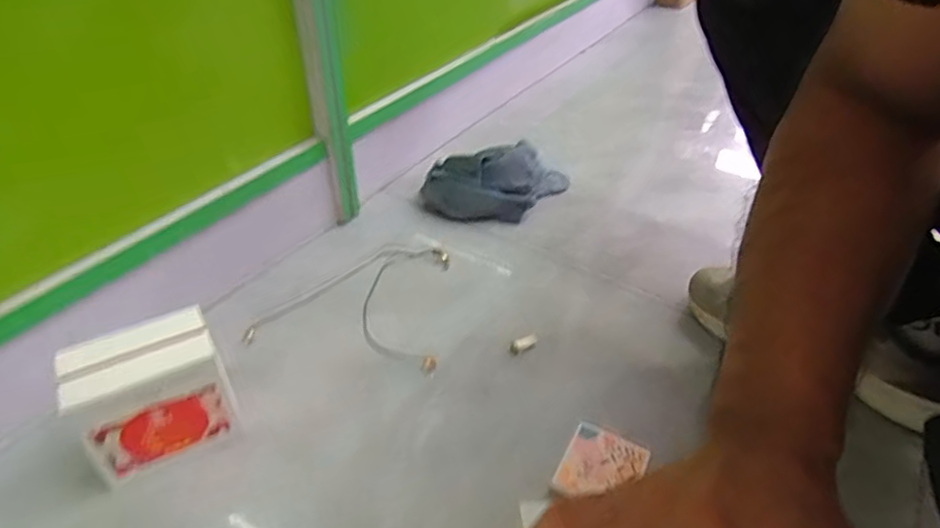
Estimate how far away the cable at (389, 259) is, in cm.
70.3
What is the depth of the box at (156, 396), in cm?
51.1
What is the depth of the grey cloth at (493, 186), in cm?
84.3
